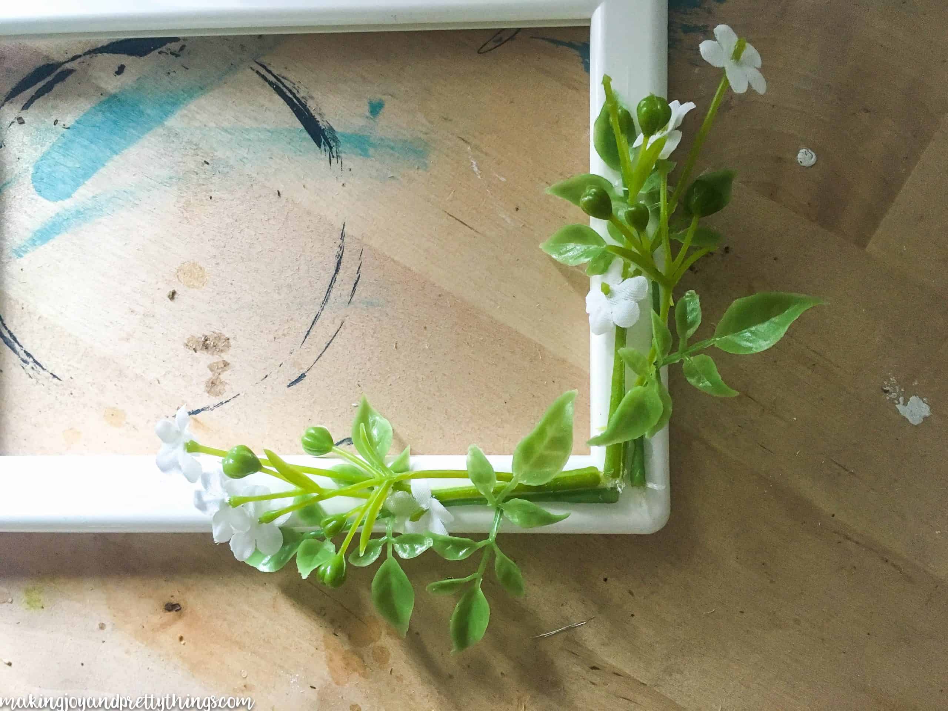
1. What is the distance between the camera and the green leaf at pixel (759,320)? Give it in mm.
Approximately 243 millimeters
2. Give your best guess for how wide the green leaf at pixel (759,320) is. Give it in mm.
Approximately 15 millimeters
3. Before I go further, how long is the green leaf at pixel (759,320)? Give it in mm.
Approximately 32 millimeters
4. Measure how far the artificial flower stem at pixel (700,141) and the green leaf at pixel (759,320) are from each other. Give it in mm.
Approximately 56 millimeters
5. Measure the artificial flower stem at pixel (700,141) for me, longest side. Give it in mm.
Approximately 43 millimeters
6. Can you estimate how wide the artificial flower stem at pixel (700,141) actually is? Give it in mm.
Approximately 3 millimeters
